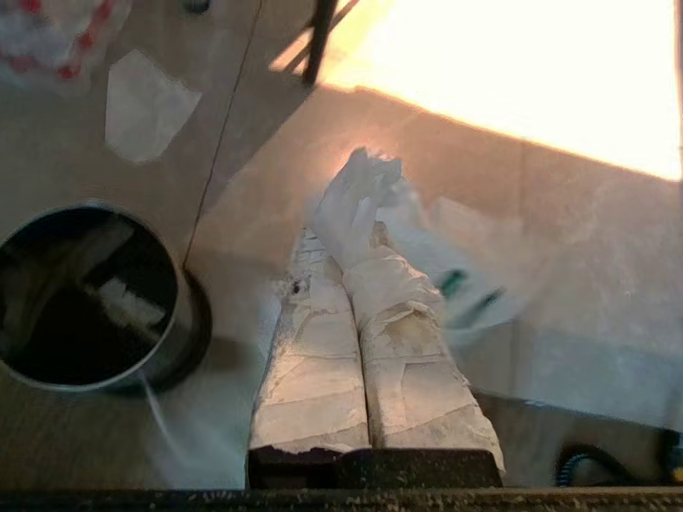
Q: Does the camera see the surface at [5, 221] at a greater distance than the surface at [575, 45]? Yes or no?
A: no
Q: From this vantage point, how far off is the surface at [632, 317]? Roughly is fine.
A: Estimated at 955 mm.
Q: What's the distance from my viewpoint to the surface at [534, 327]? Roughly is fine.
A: About 895 mm from the camera.
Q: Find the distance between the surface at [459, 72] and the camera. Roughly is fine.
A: That's 1047 mm.
